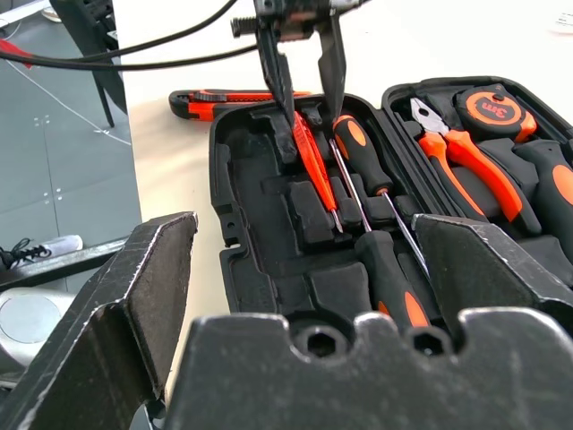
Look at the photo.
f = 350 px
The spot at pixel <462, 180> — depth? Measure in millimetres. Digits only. 262
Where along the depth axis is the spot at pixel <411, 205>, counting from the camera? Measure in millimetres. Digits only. 244
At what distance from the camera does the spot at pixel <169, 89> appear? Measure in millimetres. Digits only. 365
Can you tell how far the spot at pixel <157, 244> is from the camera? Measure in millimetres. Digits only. 71
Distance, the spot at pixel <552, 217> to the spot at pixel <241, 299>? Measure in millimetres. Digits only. 212
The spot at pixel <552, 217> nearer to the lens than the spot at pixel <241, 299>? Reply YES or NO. NO
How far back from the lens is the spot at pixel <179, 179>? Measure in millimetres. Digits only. 287
